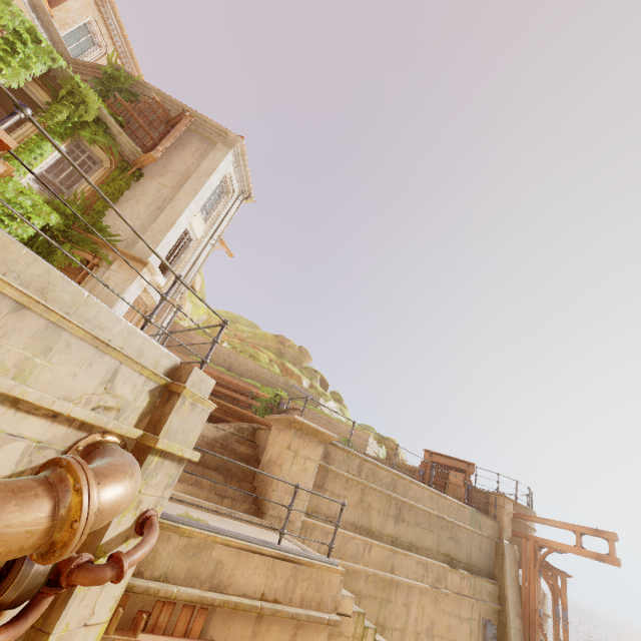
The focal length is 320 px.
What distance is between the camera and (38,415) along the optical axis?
2.89 meters

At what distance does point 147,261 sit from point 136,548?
37.2 feet

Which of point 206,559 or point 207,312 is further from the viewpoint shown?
point 207,312

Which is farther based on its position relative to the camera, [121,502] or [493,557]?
[493,557]

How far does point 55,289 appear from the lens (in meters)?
3.00

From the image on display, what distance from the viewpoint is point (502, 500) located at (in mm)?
13930

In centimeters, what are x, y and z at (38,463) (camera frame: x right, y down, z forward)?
(-258, 131, 293)

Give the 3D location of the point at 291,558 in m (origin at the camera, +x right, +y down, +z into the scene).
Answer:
(-0.47, 3.94, 5.31)

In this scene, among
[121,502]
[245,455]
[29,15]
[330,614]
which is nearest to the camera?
[121,502]

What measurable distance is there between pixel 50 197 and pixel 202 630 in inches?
560

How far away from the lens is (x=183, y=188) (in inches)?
569

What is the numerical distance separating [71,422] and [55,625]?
1880mm

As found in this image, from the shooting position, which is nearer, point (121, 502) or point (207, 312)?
point (121, 502)

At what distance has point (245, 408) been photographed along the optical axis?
653 inches

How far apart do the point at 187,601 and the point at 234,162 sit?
701 inches

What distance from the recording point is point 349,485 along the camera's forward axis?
973cm

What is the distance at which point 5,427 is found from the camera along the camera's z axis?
2689 millimetres

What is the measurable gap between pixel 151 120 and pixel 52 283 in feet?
51.0

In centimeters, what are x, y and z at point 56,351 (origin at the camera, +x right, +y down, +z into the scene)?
(-245, 28, 297)

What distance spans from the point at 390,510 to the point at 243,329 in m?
24.2

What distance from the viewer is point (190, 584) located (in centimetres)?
445

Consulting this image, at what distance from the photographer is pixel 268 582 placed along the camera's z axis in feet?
16.5

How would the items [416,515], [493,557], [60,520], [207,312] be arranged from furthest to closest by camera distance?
1. [207,312]
2. [493,557]
3. [416,515]
4. [60,520]
